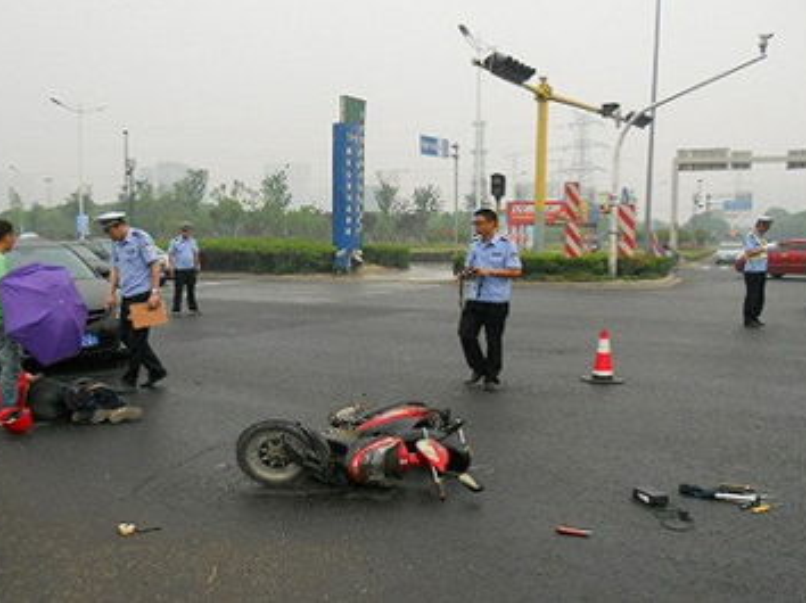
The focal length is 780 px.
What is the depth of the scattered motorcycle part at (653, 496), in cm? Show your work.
Edge pixels: (631, 494), (670, 503)
True span ≈ 23.4 cm
Apparent span = √((670 − 631)² + (503 − 494)²) = 40 px
Depth = focal length × true span / apparent span = 780 × 23.4 / 40 = 456.3 cm
